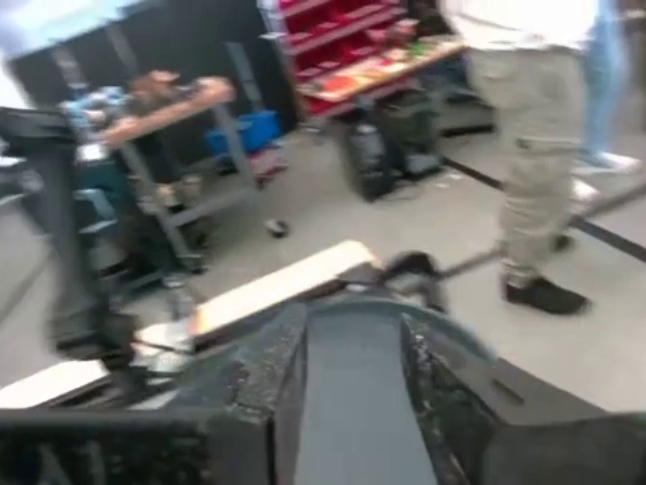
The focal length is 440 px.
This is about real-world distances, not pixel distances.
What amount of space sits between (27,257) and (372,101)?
322.4 cm

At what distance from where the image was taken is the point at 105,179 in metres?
2.264

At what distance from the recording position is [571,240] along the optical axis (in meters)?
1.891

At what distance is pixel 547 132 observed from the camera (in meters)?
1.240

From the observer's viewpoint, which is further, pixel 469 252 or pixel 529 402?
pixel 469 252

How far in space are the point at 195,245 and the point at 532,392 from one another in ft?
9.585

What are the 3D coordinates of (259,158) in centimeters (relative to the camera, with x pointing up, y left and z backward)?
(71.3, 54.7, -371.0)

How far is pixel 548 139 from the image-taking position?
1.248 m

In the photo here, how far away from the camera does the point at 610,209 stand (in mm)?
1973

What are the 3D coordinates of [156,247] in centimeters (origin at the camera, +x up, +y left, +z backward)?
(-2.9, 100.7, -260.7)

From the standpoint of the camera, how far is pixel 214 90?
2502 millimetres

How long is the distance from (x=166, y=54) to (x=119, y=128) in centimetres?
175.9

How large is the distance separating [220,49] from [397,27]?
5.302ft

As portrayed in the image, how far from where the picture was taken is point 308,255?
252.0 cm

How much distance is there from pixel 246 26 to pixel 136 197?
2.086 meters

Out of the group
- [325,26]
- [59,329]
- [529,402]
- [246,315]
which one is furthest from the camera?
[325,26]

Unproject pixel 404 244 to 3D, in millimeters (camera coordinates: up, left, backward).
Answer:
(-11, -424, -2322)

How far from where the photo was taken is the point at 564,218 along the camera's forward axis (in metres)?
1.475

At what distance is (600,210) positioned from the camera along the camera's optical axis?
1.984 metres

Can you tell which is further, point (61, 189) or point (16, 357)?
point (16, 357)

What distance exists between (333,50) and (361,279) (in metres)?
3.523

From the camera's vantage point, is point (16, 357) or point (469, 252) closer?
point (469, 252)

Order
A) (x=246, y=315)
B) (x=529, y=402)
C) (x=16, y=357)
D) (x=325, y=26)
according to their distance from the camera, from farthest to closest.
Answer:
(x=325, y=26), (x=16, y=357), (x=246, y=315), (x=529, y=402)
